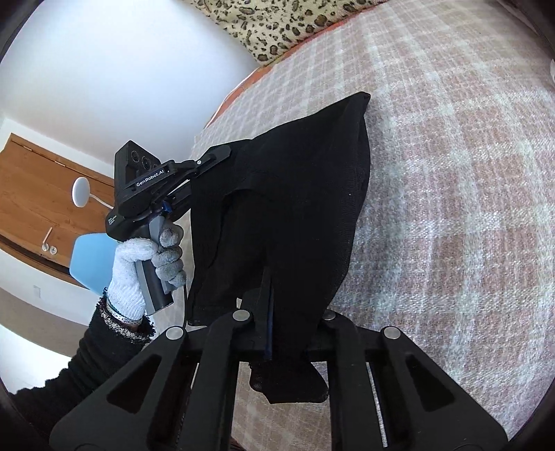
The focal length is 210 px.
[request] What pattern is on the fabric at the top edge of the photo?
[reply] A dark spotted, leopard-like print
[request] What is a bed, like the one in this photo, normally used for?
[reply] It is normally used for sleeping or resting on.
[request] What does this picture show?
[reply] A wrist or hand-held camera's view of black gripper fingers over a piece of black clothing on a striped, pale bedspread, with a gloved hand holding another black device at the left.
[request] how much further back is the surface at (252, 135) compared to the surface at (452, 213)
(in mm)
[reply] About 193 mm.
